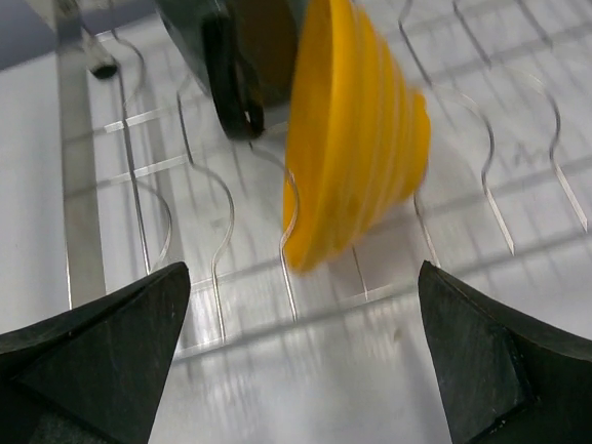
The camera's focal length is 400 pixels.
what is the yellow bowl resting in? it's resting in the wire dish rack.
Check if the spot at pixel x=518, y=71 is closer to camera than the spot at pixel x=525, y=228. no
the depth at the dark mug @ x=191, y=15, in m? 0.183 metres from the camera.
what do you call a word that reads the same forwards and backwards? a palindrome
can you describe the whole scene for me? a wire dish rack sits on a pale, shiny surface, with a ridged yellow bowl standing on its side in it. a dark item with a handle, which looks like a mug, is next to the bowl. two black gripper fingers reach in from the bottom corners.
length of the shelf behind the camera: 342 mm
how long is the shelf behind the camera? the shelf behind the camera is 342 mm long.
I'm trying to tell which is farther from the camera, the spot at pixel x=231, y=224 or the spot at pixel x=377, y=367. I think the spot at pixel x=231, y=224.
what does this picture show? it shows a gripper's view of a metal wire dish rack holding a yellow bowl and a dark mug-like item.
